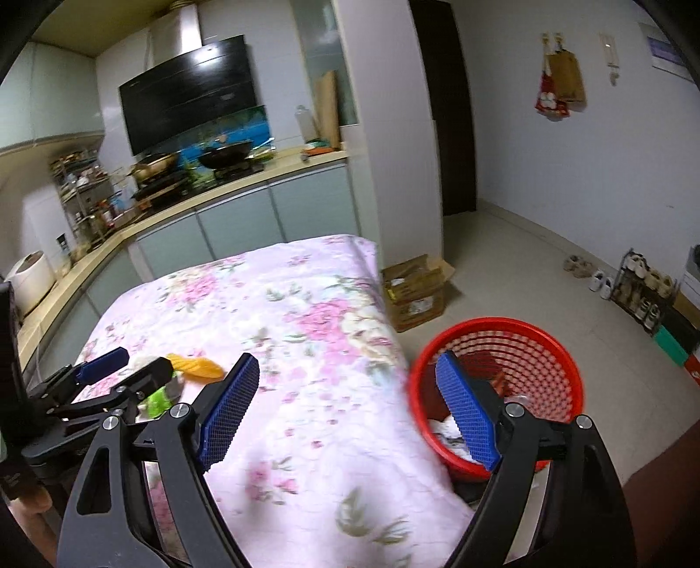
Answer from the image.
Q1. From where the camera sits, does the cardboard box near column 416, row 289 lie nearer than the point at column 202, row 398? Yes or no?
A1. no

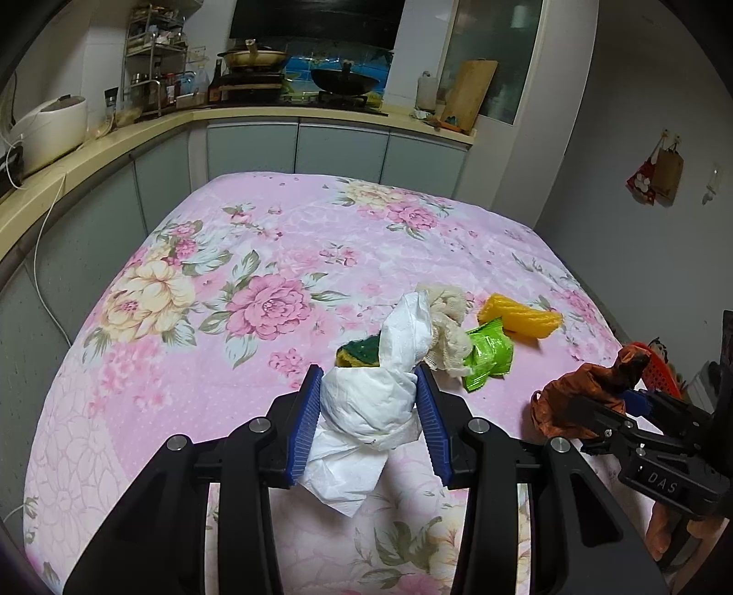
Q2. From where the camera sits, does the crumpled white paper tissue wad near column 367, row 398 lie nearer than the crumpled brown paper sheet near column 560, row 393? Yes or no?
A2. yes

